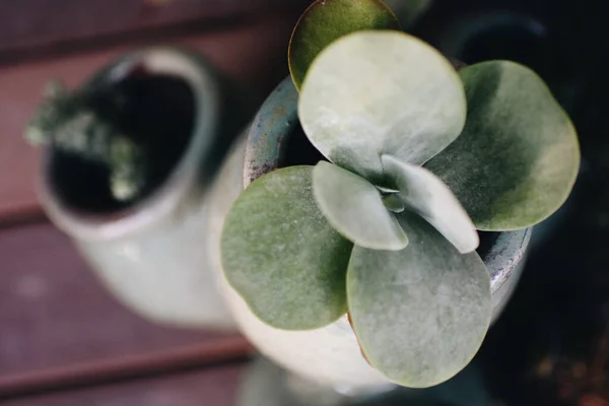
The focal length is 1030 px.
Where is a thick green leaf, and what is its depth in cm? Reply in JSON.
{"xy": [418, 307], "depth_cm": 34.6}
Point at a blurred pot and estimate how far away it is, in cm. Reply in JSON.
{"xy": [171, 204], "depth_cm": 51.5}
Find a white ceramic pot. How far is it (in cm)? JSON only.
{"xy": [337, 337], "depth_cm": 38.3}
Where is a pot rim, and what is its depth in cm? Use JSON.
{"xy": [275, 145], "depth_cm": 38.0}
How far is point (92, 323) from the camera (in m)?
0.665
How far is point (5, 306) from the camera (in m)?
0.669
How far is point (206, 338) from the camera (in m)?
0.659
